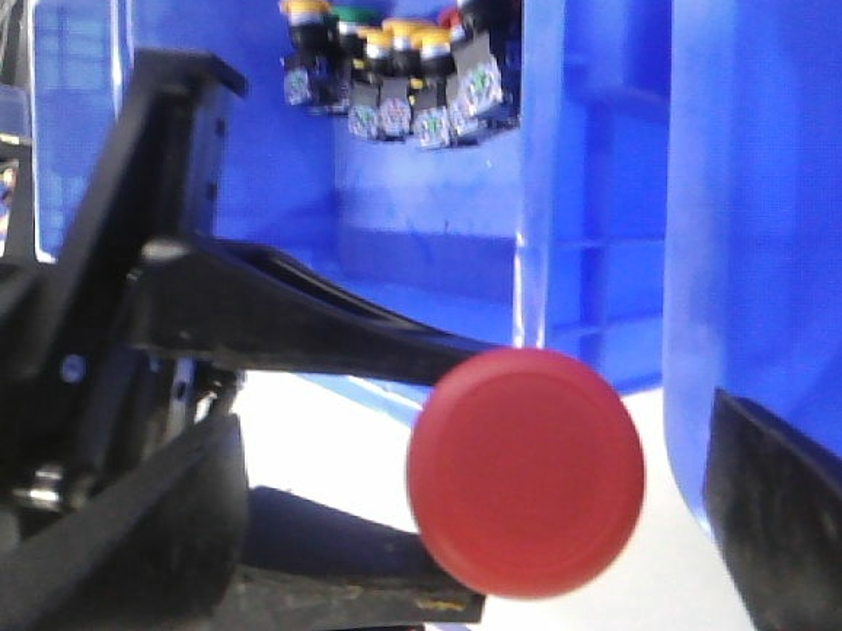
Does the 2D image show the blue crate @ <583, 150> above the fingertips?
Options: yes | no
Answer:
yes
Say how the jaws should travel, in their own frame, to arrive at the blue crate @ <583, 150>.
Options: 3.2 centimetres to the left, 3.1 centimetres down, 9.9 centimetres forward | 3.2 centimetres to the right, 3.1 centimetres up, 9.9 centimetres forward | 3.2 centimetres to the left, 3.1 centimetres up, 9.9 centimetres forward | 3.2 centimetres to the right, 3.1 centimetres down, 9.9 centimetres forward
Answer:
3.2 centimetres to the right, 3.1 centimetres up, 9.9 centimetres forward
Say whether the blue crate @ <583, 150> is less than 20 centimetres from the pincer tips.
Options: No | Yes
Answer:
Yes
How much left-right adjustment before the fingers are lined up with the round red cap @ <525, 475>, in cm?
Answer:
0.7 centimetres to the right
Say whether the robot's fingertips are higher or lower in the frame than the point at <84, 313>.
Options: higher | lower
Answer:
lower
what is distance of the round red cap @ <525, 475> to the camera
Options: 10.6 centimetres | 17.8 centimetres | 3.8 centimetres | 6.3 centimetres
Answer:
10.6 centimetres
